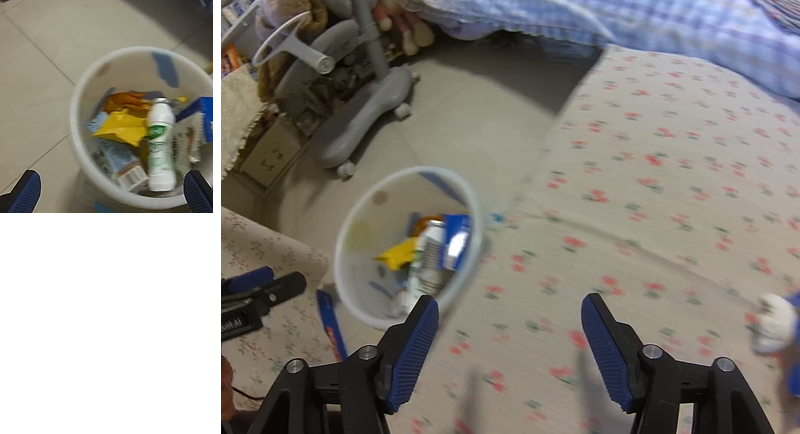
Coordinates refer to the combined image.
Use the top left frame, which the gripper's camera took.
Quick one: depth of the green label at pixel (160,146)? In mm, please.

It's 241 millimetres away.

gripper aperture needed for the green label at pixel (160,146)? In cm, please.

Roughly 2.6 centimetres.

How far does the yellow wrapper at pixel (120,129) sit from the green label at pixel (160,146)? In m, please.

~0.052 metres

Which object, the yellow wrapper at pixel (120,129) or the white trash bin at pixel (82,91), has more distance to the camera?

I think the yellow wrapper.

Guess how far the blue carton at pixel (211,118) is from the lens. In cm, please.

Close to 22.4 centimetres.

